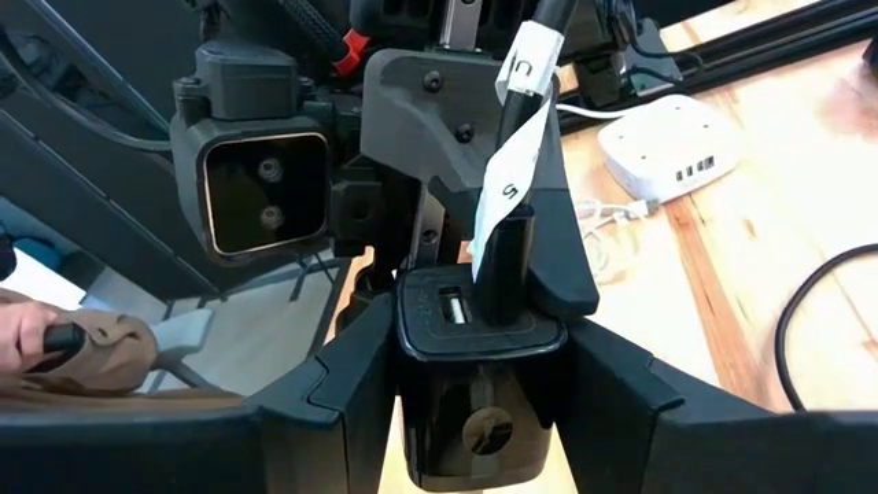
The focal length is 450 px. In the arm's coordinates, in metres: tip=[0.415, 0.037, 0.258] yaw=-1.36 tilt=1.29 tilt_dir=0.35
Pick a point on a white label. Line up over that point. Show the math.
White label: pixel (511, 151)
Spot straight below the gripper: (479, 320)
Offset right in the image ≈ 0.023 m
Offset up in the image ≈ 0.005 m
Image right, in the arm's axes = (cos(yaw), sin(yaw)) = (cos(-1.36), sin(-1.36)) = (0.209, -0.978)
Image up, in the arm's axes = (-sin(yaw), cos(yaw)) = (0.978, 0.209)
Move = offset right × image right + offset up × image up = 0.023 × (0.209, -0.978) + 0.005 × (0.978, 0.209) = (0.010, -0.021) m
Goal = tip + move = (0.415, 0.037) + (0.010, -0.021) = (0.425, 0.016) m
Distance to move = √(0.010² + (-0.021)²) = 0.023 m
Already lined up (within 0.02 m)? 0.023 ≥ 0.02, so no
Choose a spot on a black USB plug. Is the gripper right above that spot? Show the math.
Black USB plug: pixel (506, 268)
Spot straight below the gripper: (479, 320)
Offset right in the image ≈ 0.014 m
Offset up in the image ≈ -0.010 m, after correcting for the viewing angle (in raw pixels, the point is above the landing spot)
Image right, in the arm's axes = (cos(yaw), sin(yaw)) = (cos(-1.36), sin(-1.36)) = (0.209, -0.978)
Image up, in the arm's axes = (-sin(yaw), cos(yaw)) = (0.978, 0.209)
Move = offset right × image right + offset up × image up = 0.014 × (0.209, -0.978) + (-0.010) × (0.978, 0.209) = (-0.007, -0.016) m
Goal = tip + move = (0.415, 0.037) + (-0.007, -0.016) = (0.408, 0.021) m
Distance to move = √((-0.007)² + (-0.016)²) = 0.017 m
Lined up (within 0.02 m)? 0.017 < 0.02, so yes
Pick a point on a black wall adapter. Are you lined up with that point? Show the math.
Black wall adapter: pixel (479, 378)
Spot straight below the gripper: (479, 320)
Offset right in the image ≈ 0.003 m
Offset up in the image ≈ -0.025 m
Image right, in the arm's axes = (cos(yaw), sin(yaw)) = (cos(-1.36), sin(-1.36)) = (0.209, -0.978)
Image up, in the arm's axes = (-sin(yaw), cos(yaw)) = (0.978, 0.209)
Move = offset right × image right + offset up × image up = 0.003 × (0.209, -0.978) + (-0.025) × (0.978, 0.209) = (-0.024, -0.008) m
Goal = tip + move = (0.415, 0.037) + (-0.024, -0.008) = (0.391, 0.029) m
Distance to move = √((-0.024)² + (-0.008)²) = 0.025 m
Lined up (within 0.02 m)? 0.025 ≥ 0.02, so no
